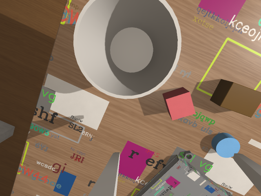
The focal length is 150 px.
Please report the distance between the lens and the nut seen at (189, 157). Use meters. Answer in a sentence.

In camera coordinates, the nut seen at (189, 157) has a depth of 0.236 m.

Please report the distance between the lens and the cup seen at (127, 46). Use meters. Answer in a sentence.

In camera coordinates, the cup seen at (127, 46) has a depth of 0.196 m.

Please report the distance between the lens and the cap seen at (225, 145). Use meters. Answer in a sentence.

In camera coordinates, the cap seen at (225, 145) has a depth of 0.213 m.

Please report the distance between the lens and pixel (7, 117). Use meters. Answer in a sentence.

In camera coordinates, pixel (7, 117) has a depth of 1.166 m.

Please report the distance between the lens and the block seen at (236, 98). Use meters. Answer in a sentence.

In camera coordinates, the block seen at (236, 98) has a depth of 0.180 m.

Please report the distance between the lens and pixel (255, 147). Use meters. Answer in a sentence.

In camera coordinates, pixel (255, 147) has a depth of 0.228 m.

